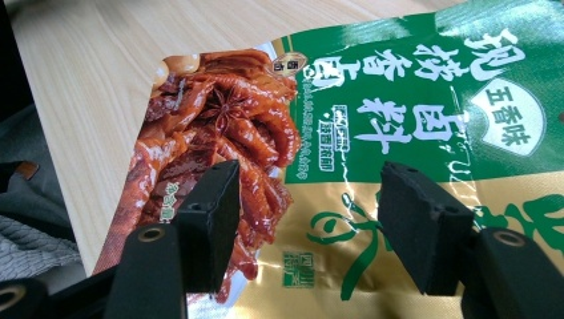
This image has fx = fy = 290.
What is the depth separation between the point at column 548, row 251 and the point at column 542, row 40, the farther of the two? 35 mm.
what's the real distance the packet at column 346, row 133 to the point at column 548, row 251 86 mm.
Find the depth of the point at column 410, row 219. 79 mm.
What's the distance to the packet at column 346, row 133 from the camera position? 139 mm.
